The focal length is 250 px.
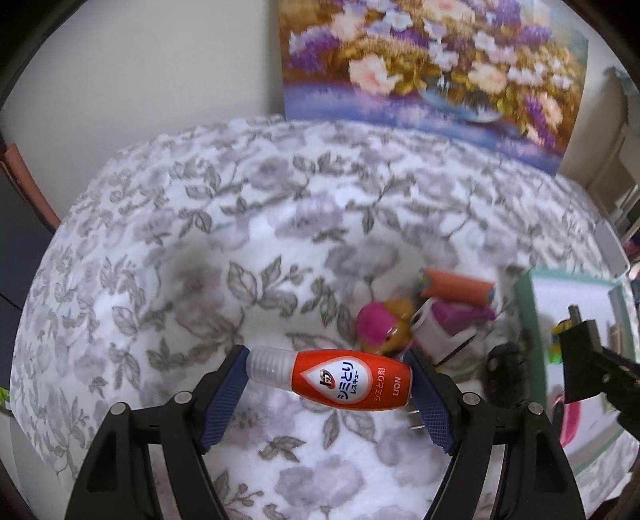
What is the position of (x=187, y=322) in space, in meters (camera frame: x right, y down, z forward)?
(-0.122, 0.037, 0.195)

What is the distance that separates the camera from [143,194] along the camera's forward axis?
0.290 meters

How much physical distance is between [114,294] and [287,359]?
0.250 m

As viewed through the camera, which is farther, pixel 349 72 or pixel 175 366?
pixel 349 72

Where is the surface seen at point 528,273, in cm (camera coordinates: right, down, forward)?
(20.1, -0.9, 18.0)

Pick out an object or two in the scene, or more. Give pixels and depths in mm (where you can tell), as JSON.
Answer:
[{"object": "grey-and-white floral blanket", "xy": [208, 248], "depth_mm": 229}, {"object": "clear ribbed cap", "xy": [270, 366]}]

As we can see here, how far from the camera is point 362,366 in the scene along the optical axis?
9.8 cm

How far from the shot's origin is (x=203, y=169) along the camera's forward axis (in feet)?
0.998

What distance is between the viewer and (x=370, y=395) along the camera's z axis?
0.092 meters

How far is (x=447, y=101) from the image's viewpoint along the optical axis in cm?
29.2

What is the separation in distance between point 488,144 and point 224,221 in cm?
46.4

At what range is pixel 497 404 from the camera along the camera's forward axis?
0.471 ft

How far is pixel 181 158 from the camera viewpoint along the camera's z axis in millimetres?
326

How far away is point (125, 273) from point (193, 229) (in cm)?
10.4

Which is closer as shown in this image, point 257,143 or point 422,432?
point 422,432

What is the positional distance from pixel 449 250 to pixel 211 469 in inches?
11.62

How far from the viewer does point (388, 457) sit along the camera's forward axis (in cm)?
14.4

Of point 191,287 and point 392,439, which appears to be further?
point 191,287
